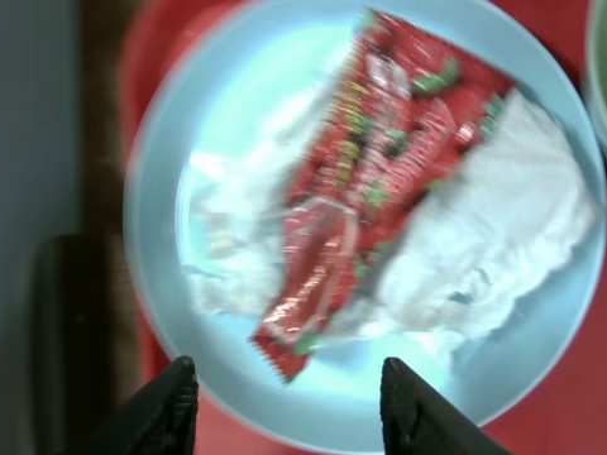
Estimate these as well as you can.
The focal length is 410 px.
The photo places the spot at 157,109 at a depth of 18 cm.
In this photo, of the spot at 72,72 and the spot at 505,348, the one closer to the camera is the spot at 505,348.
The distance from the camera to the spot at 125,252 comes out to 22 cm.
The estimated depth of the spot at 388,431 from the camera is 9 cm.
The camera sees the spot at 115,230 at a depth of 22 cm.
The spot at 172,287 has a depth from the camera of 19 cm.
